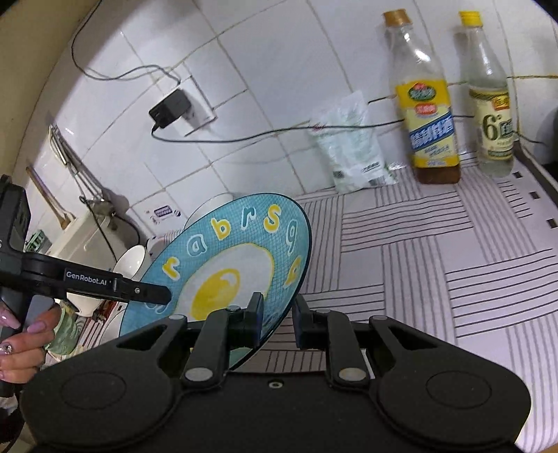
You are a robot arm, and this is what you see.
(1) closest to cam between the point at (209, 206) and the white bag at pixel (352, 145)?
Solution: The white bag at pixel (352, 145)
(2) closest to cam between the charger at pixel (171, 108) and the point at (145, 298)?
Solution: The point at (145, 298)
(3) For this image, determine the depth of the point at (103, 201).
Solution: 22.1in
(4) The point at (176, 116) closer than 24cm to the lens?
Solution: No
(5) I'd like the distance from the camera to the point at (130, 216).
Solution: 26.0in
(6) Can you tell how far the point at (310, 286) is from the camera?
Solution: 12.7in
